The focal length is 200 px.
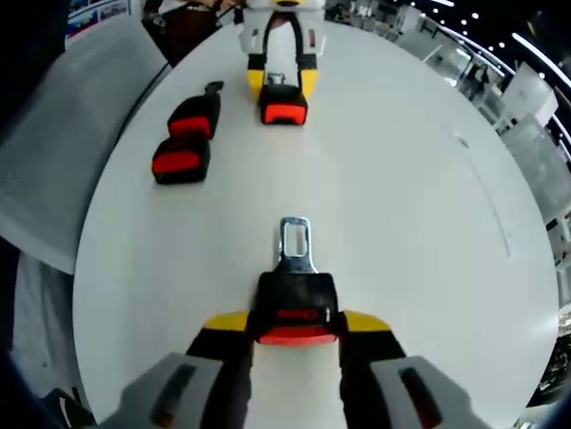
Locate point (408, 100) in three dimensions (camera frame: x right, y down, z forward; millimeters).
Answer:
(261, -247, 329)

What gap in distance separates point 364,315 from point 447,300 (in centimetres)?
12.9

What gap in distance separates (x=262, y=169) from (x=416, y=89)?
0.524m

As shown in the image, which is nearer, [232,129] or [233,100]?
[232,129]

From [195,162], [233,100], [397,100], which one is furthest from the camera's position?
[397,100]

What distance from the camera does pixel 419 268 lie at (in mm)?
155

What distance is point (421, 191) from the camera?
200 millimetres

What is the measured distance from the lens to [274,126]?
0.221m

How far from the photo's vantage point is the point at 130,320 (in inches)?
4.30

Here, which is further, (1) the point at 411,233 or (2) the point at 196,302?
(1) the point at 411,233

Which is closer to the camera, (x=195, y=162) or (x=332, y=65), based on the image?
(x=195, y=162)

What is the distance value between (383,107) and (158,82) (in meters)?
0.429

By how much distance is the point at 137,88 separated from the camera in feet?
0.789

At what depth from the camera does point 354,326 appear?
0.084 meters

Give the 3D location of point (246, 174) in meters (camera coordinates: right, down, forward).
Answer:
(-0.036, -0.037, 0.183)

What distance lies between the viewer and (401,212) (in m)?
0.182

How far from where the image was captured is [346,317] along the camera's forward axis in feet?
0.312

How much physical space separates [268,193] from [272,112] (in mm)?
92

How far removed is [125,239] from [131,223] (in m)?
0.015

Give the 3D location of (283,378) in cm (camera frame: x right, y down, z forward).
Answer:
(-0.2, 11.2, 10.7)

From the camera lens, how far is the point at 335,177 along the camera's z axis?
0.192 meters

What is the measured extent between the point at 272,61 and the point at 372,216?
0.373 m

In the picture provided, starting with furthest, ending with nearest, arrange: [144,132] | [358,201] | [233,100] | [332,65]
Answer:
[332,65] > [233,100] > [144,132] > [358,201]
